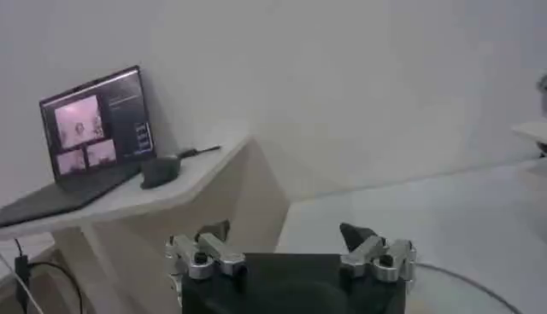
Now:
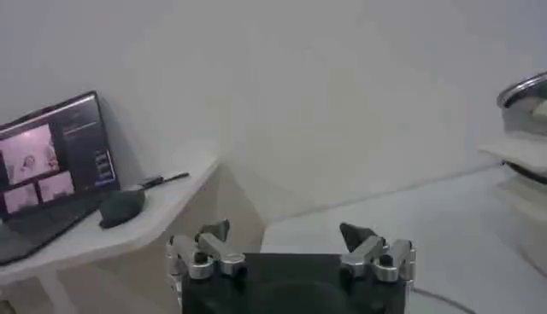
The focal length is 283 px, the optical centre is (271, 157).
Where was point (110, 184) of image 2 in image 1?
[148, 154]
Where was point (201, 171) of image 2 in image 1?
[231, 145]
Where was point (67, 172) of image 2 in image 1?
[111, 140]
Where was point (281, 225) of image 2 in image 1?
[304, 204]
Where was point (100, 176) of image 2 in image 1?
[139, 145]
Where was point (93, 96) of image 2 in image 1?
[136, 71]
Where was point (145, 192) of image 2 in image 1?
[180, 161]
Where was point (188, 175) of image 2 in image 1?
[220, 148]
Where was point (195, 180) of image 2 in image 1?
[225, 153]
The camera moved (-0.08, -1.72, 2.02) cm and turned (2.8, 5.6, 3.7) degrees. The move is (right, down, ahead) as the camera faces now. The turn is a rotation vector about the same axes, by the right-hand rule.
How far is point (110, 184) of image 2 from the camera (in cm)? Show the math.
Same point in image 1: (148, 154)
Lens distortion: small
Without the rotation = (148, 154) rotated by (-2.8, -5.6, -3.7) degrees = (114, 177)
Parallax in y = 177 - 184 = -7 px, too small to triangulate
Depth ~ 65.0 cm
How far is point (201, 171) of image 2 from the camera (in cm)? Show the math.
Same point in image 1: (231, 145)
Lens distortion: small
Without the rotation = (231, 145) rotated by (-2.8, -5.6, -3.7) degrees = (202, 162)
Parallax in y = 162 - 171 = -9 px, too small to triangulate
Depth ~ 59.9 cm
